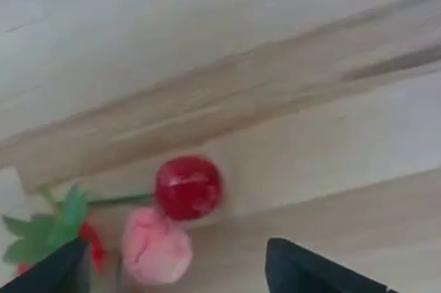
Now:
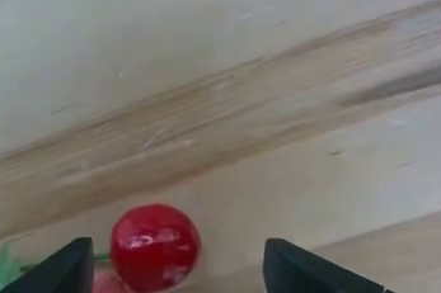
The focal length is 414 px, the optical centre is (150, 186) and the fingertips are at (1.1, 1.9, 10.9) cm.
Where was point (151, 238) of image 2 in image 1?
[185, 183]
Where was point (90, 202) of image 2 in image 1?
[141, 153]
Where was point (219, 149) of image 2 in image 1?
[242, 115]
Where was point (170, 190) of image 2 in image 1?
[206, 145]
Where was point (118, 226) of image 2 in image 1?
[160, 173]
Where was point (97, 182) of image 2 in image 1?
[145, 138]
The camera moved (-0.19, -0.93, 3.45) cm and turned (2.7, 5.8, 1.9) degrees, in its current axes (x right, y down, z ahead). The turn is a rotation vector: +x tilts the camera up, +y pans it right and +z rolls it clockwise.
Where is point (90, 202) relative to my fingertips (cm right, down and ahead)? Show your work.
Match in image 1: (141, 153)
Lens distortion: small
Corrected for the turn = (141, 153) rotated by (-2.7, -5.8, -1.9) degrees = (98, 173)
Parallax in y = 173 - 202 = -29 px
Pixels from centre = 173 - 186 = -13 px
Depth = (focal length × move down - pixels from centre × move ahead) / parallax = (414 × (-0.93) - (-13) × 3.45) / (-29) = (-385.02 - (-44.85)) / (-29) = -340.17 / (-29) = 11.7 cm
Right of the camera = (x - centre x) × depth / focal length = (90 - 150) × 11.7 / 414 = -1.7 cm
Down from the camera = (y - centre y) × depth / focal length = (202 - 186) × 11.7 / 414 = 0.5 cm
From the fingertips = (right, down, depth) - fingertips = (-1.7, 0.5, 11.7) - (1.1, 1.9, 10.9) = (-2.8, -1.4, 0.8) cm
Between the fingers? maybe
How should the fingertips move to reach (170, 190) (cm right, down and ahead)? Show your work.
Match in image 1: (206, 145)
Lens distortion: small
Corrected for the turn = (206, 145) rotated by (-2.7, -5.8, -1.9) degrees = (163, 164)
Parallax in y = 164 - 190 = -26 px
Pixels from centre = 164 - 186 = -22 px
Depth = (focal length × move down - pixels from centre × move ahead) / parallax = (414 × (-0.93) - (-22) × 3.45) / (-26) = (-385.02 - (-75.9)) / (-26) = -309.12 / (-26) = 11.9 cm
Right of the camera = (x - centre x) × depth / focal length = (170 - 150) × 11.9 / 414 = 0.6 cm
Down from the camera = (y - centre y) × depth / focal length = (190 - 186) × 11.9 / 414 = 0.1 cm
From the fingertips = (right, down, depth) - fingertips = (0.6, 0.1, 11.9) - (1.1, 1.9, 10.9) = (-0.5, -1.8, 1.0) cm
Between the fingers? no
